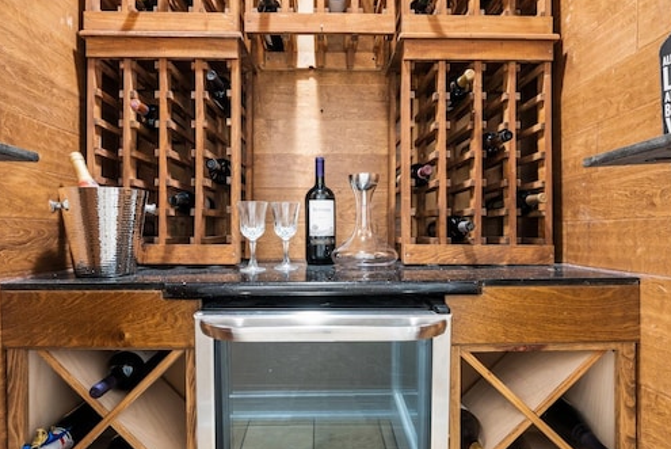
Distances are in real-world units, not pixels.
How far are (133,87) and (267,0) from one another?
440mm

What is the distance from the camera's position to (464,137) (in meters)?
1.36

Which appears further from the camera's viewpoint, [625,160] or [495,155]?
[495,155]

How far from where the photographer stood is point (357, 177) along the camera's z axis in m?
1.32

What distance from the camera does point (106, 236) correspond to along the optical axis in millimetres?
1002

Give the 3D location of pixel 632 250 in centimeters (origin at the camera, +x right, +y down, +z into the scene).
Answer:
(64, 6, 98)

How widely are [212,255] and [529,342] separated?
806 millimetres

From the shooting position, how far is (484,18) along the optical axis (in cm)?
124

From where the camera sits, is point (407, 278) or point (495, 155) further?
point (495, 155)

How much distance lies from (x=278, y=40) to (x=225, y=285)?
0.90 metres

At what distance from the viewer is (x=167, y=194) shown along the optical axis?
126 centimetres

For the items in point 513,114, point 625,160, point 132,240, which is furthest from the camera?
point 513,114

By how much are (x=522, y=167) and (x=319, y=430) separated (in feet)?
3.22

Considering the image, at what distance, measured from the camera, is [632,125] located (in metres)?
0.99

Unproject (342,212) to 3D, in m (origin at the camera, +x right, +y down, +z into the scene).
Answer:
(0.02, -0.04, 1.52)

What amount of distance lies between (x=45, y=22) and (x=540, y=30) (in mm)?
1255

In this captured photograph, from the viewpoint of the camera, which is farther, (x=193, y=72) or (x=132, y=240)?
(x=193, y=72)

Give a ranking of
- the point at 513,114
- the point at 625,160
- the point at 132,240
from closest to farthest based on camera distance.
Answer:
the point at 625,160 < the point at 132,240 < the point at 513,114

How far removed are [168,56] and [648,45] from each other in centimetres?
112

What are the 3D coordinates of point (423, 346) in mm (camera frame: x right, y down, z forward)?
(183, 255, 932)

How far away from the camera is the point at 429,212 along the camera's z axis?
4.47ft

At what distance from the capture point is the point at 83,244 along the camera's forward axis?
1.00 metres

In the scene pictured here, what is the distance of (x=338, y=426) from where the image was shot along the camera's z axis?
974mm
